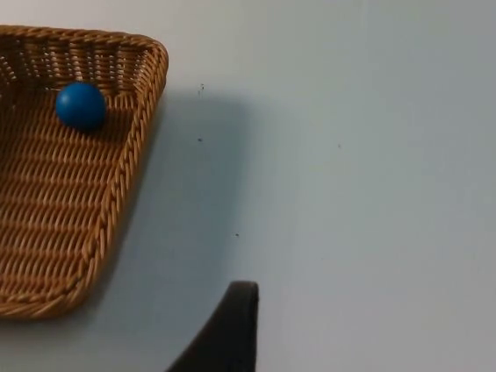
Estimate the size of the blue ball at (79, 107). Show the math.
True size: about 4.5 cm
Opposite edges: (75, 128), (86, 83)
Size in the image = sqrt((86 - 75)^2 + (128 - 83)^2) = 46 px
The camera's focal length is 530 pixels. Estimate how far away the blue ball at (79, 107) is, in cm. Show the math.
Distance = focal length * true size / size in the image = 530 * 4.5 / 46 = 51.8 cm
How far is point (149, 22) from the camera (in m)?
0.668
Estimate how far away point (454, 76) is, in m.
0.613
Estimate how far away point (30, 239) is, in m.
0.450
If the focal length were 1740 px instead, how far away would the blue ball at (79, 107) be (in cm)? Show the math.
Distance = focal length * true size / size in the image = 1740 * 4.5 / 46 = 170.2 cm
